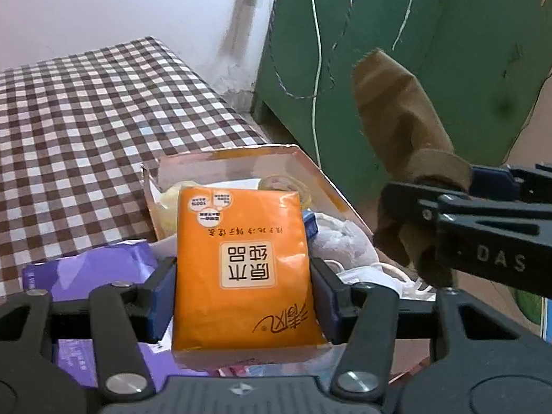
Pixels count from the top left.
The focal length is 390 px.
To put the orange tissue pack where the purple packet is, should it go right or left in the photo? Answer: left
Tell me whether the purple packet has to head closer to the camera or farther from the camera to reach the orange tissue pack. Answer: closer
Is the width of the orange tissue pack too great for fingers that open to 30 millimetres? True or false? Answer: true
